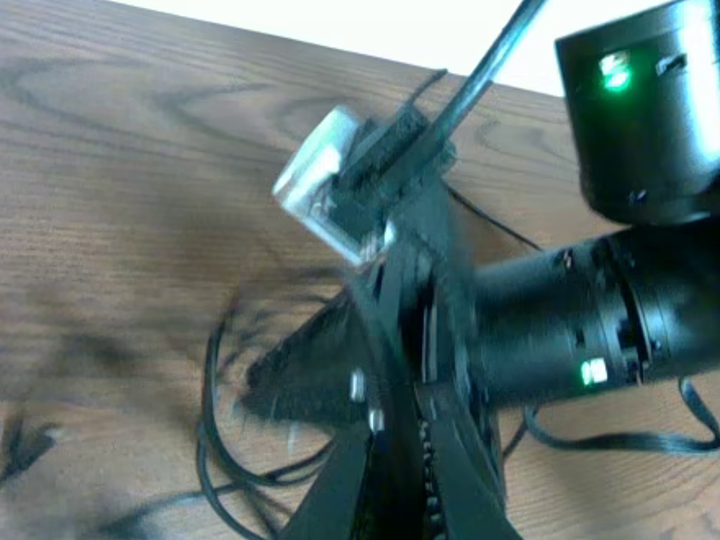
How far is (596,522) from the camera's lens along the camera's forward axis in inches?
18.39

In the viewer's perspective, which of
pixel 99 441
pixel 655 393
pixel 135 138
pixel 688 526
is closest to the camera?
pixel 99 441

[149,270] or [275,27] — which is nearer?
[149,270]

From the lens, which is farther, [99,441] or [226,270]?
[226,270]

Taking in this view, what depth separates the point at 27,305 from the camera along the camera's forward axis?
1.163ft

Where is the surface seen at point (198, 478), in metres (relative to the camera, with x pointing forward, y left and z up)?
(0.355, 0.104, -0.136)

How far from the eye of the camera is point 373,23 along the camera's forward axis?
21.30 inches

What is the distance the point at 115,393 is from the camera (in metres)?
0.355

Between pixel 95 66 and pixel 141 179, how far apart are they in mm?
107

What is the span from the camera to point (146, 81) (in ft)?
1.488

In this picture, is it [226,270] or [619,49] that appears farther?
[226,270]

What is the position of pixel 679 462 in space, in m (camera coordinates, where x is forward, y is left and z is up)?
(0.538, -0.339, -0.204)

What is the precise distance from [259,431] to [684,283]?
30.3cm

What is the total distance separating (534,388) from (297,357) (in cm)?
8.5

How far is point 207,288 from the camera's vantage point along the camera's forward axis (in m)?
0.406

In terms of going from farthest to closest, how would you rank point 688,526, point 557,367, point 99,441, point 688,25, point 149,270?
point 688,526, point 149,270, point 99,441, point 557,367, point 688,25

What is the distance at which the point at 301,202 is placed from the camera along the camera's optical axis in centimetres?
16.2

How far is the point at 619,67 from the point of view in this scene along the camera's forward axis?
0.136 metres

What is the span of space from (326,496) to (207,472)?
12.73 inches

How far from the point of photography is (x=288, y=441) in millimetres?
387

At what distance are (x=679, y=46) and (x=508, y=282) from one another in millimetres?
87

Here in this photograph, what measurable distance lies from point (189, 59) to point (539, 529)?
0.509 m

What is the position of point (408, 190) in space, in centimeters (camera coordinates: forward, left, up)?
(16.9, -1.6, 2.5)
